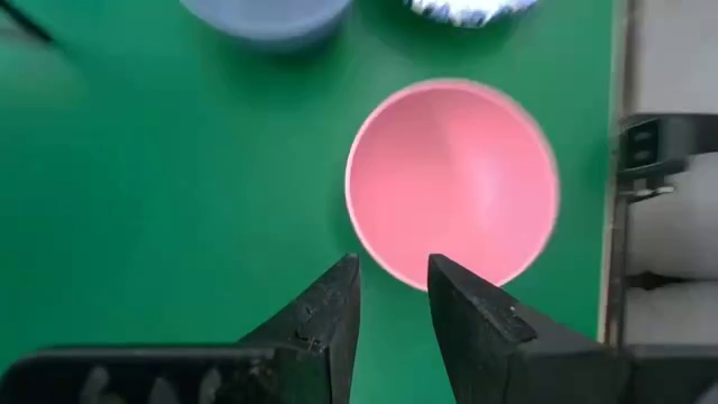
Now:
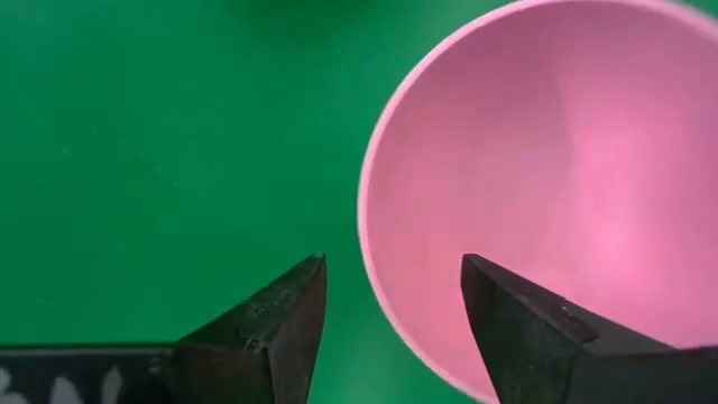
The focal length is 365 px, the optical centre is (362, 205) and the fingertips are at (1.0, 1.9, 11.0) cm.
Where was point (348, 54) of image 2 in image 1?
[322, 112]
